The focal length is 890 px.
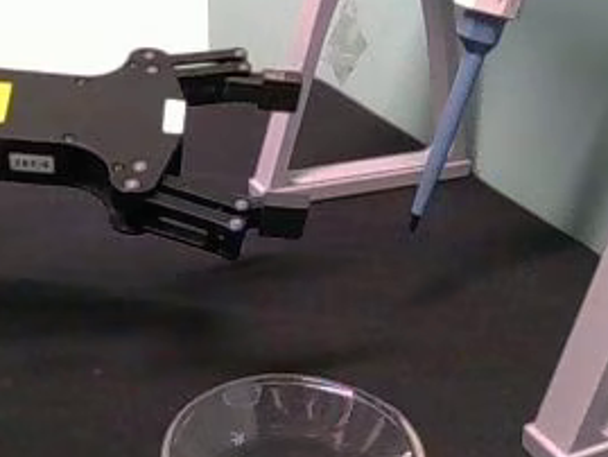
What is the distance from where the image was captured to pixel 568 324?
477mm

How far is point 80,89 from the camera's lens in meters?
0.361

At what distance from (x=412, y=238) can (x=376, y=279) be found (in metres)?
0.062

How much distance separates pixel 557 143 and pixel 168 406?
0.316 m

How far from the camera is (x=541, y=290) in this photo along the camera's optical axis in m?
0.508

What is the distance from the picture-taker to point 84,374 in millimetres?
411

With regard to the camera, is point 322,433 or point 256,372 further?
point 256,372

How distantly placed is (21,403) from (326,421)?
0.267 meters

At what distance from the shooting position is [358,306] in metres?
0.481

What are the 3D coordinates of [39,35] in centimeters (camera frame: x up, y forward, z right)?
(23.3, 105.7, -31.9)

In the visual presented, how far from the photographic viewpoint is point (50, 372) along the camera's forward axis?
0.412 m

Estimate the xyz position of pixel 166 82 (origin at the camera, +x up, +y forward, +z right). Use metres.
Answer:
(0.061, 0.371, -0.058)

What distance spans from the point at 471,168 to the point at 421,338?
0.228 m

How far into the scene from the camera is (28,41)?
1.056 m

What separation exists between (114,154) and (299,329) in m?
0.156

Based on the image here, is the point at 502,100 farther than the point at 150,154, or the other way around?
the point at 502,100

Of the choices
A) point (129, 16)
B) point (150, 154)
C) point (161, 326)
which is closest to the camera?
point (150, 154)

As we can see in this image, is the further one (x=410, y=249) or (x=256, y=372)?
(x=410, y=249)

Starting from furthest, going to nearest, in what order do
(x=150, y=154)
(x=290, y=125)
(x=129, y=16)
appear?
(x=129, y=16), (x=290, y=125), (x=150, y=154)

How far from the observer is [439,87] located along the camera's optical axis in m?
0.626

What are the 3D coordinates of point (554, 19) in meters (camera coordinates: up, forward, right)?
(0.129, 0.561, 0.154)

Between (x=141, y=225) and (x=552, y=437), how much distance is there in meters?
0.189

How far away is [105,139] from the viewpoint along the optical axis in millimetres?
347
